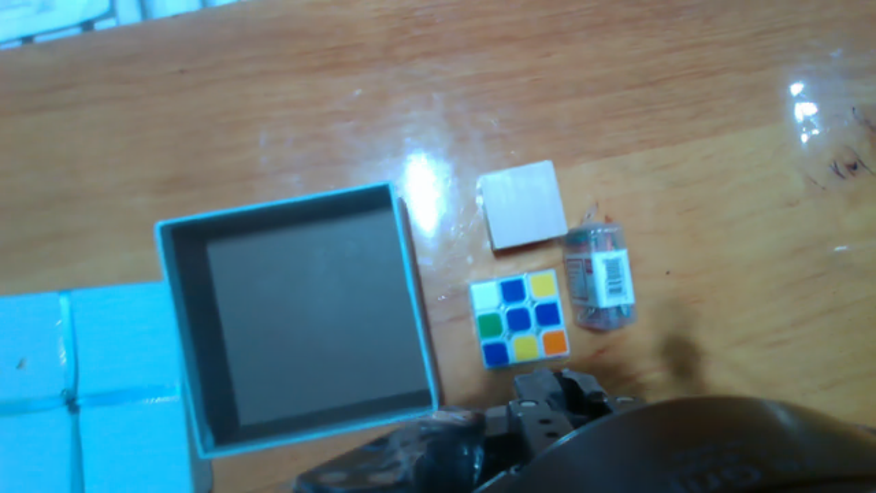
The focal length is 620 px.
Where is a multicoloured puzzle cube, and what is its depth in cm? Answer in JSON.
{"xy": [515, 301], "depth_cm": 38.9}
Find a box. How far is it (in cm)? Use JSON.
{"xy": [290, 271], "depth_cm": 44.4}
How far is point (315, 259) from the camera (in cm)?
44.4
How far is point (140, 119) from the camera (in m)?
0.449
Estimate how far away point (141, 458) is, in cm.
41.0
